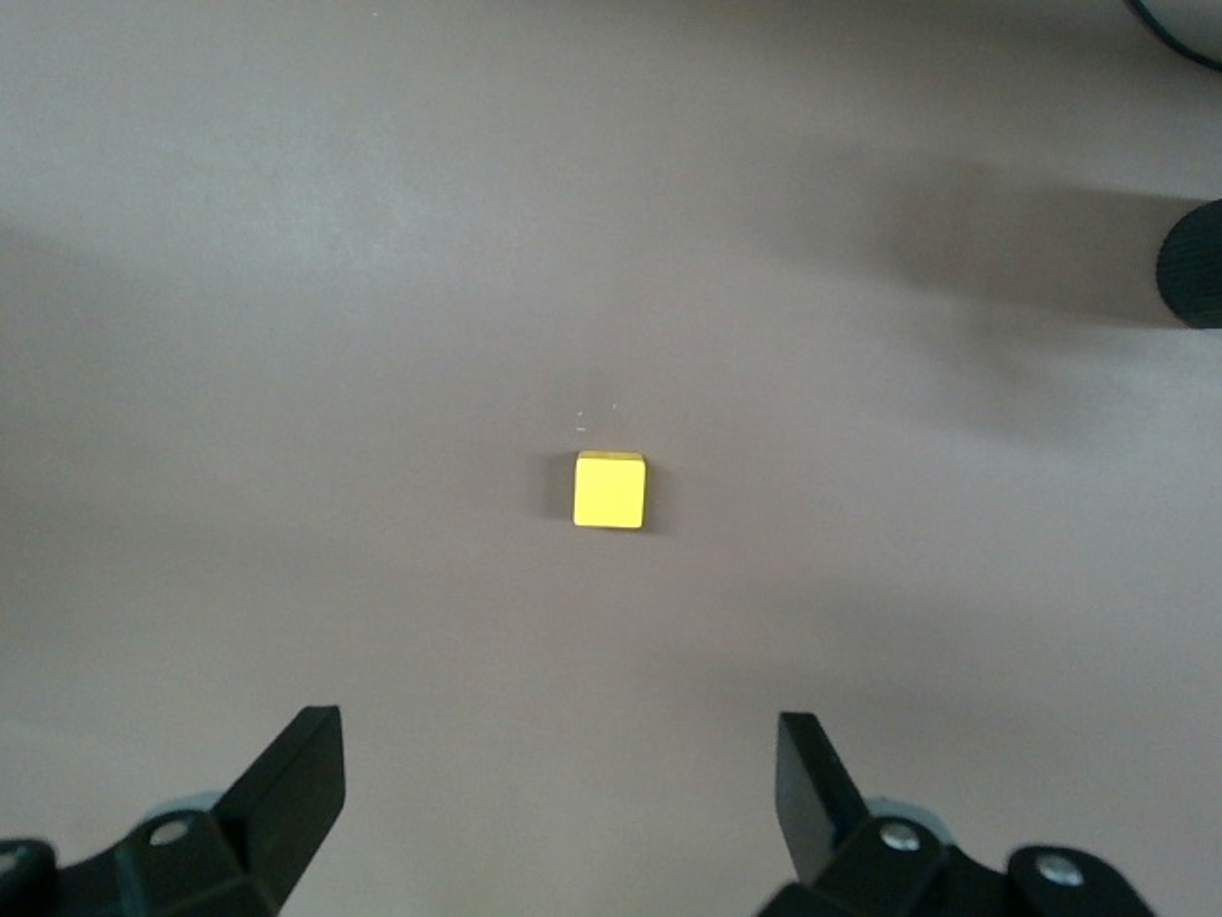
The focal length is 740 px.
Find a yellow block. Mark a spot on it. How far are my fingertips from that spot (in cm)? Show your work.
Where the fingertips would meet: at (567, 730), depth ≈ 16.4 cm
Yellow block: at (608, 495), depth ≈ 53.5 cm
Forward = object depth - fingertip depth = 53.5 - 16.4 = 37.1 cm
Right of the fingertips ≈ 0.5 cm
Down from the fingertips ≈ -3.5 cm
Straight-line distance = √(forward² + right² + down²) = √(37.1² + 0.5² + (-3.5)²) = 37.3 cm
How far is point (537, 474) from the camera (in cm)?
58.2
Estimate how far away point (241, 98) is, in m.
0.547
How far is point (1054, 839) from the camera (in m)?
0.617
